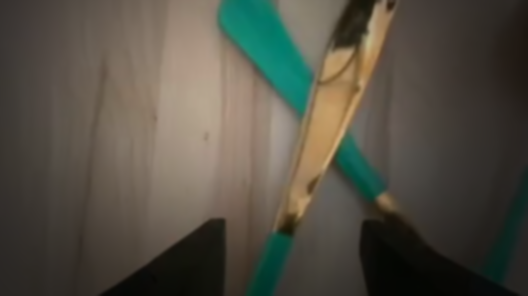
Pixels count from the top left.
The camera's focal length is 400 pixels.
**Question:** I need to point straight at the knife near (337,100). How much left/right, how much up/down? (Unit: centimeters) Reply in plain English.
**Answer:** 1.9 centimetres to the right and 2.6 centimetres up.

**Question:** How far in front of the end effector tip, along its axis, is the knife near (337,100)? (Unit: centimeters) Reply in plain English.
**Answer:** About 5.2 centimetres, forward only.

